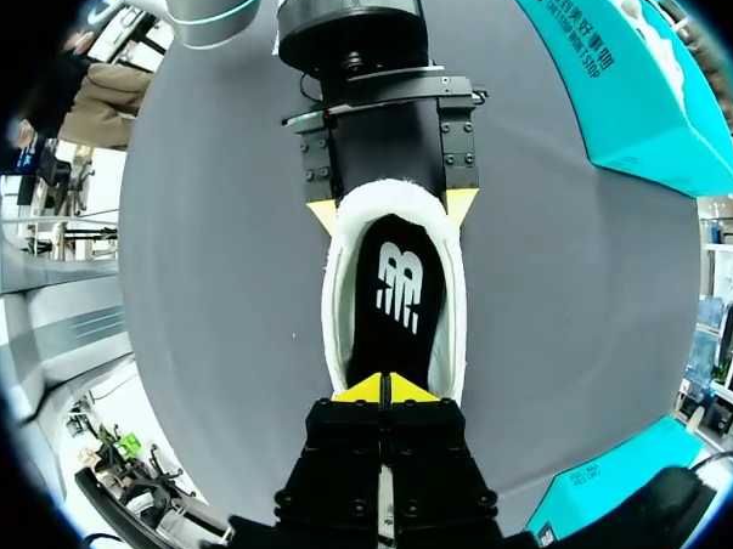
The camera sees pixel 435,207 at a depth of 9.5 centimetres.
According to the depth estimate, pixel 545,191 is 17.9 centimetres from the camera.
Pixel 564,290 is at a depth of 18.3 centimetres.
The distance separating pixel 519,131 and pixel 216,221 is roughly 30.7 centimetres.
